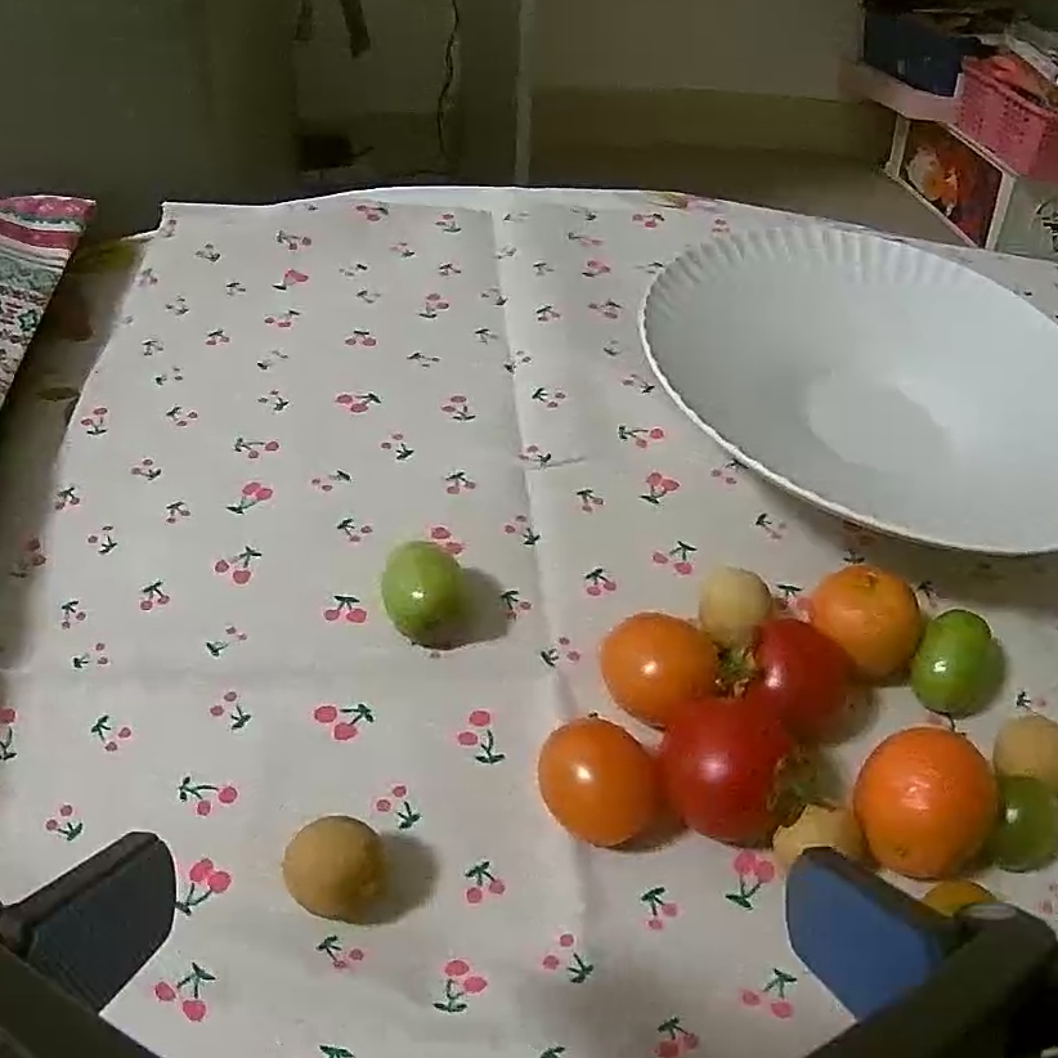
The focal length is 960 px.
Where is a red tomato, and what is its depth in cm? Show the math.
Pixel: (727, 756)
Edge pixels: (727, 698), (727, 842)
Apparent size = 842 - 698 = 144 px
Actual size ≈ 3.9 cm
Depth = focal length × actual size / apparent size = 960 × 3.9 / 144 = 26.0 cm
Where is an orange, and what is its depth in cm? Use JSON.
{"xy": [928, 802], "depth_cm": 22.9}
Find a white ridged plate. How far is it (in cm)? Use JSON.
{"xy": [864, 372], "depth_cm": 38.9}
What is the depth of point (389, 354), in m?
0.403
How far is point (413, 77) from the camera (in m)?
1.163
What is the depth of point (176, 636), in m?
0.304
